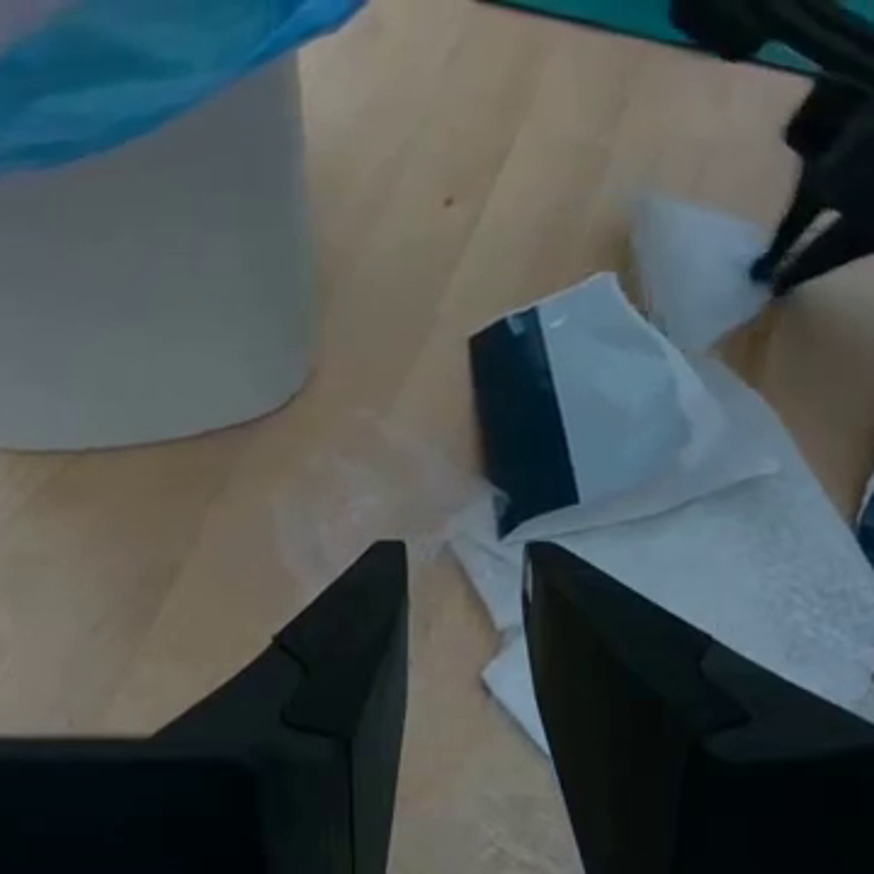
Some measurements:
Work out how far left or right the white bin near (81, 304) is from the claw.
Left: 10cm
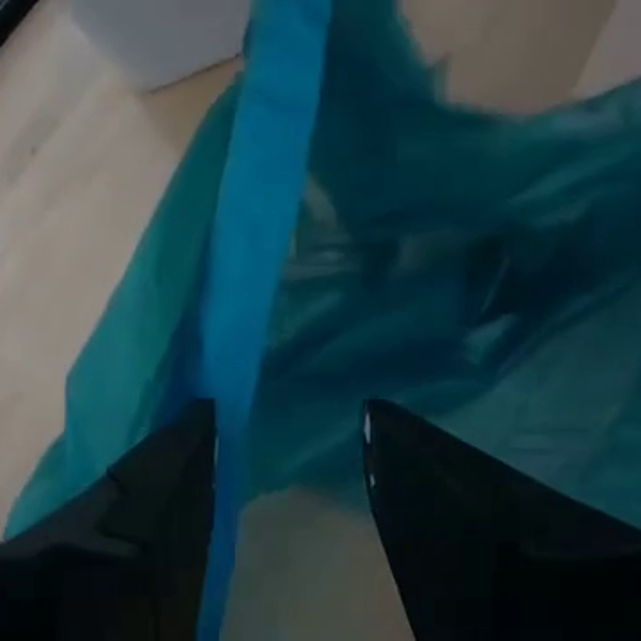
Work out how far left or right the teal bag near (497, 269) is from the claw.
Right: 8cm
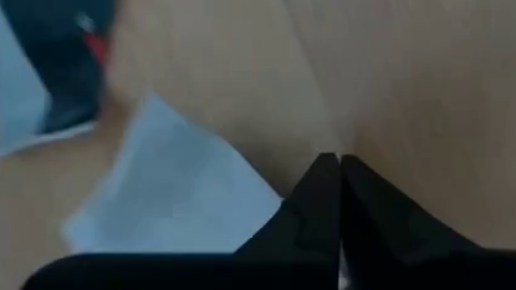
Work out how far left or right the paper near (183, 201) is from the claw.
Left: 5cm
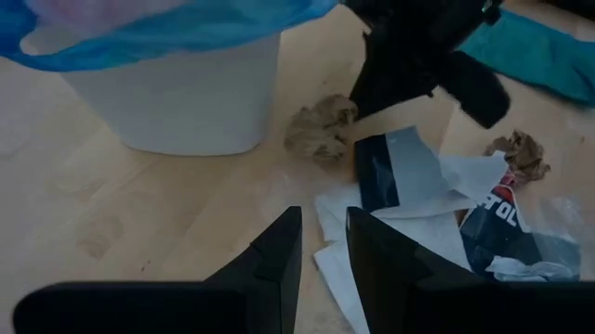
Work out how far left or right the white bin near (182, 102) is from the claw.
Left: 9cm
